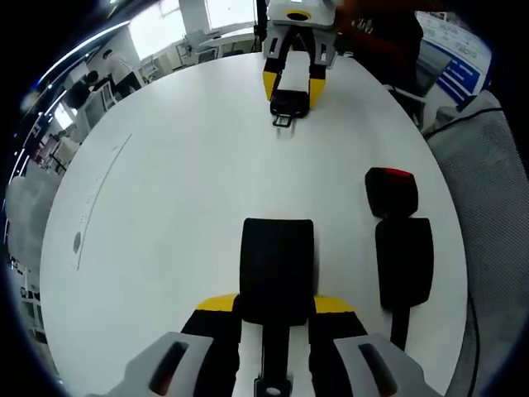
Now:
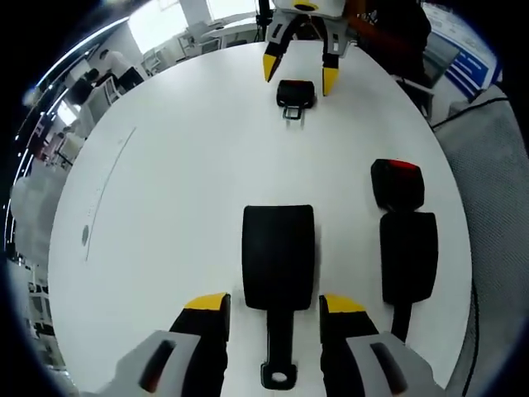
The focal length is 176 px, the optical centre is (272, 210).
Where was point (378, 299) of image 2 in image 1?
[376, 305]
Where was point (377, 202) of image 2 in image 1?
[372, 209]
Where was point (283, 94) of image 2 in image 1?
[277, 103]
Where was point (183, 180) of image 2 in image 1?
[177, 189]
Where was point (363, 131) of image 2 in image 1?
[356, 141]
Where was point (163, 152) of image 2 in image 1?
[156, 161]
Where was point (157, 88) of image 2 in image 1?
[153, 96]
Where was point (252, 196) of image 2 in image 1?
[249, 206]
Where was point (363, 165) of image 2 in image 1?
[356, 174]
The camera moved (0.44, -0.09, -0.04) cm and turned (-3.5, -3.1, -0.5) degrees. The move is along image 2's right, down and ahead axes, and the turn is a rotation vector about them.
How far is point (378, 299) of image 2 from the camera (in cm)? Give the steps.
Same point in image 1: (376, 305)
Lens distortion: too large to triangulate
Estimated depth ≈ 11.5 cm
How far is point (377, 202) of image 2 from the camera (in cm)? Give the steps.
Same point in image 1: (372, 209)
Lens distortion: too large to triangulate
Estimated depth ≈ 14.1 cm
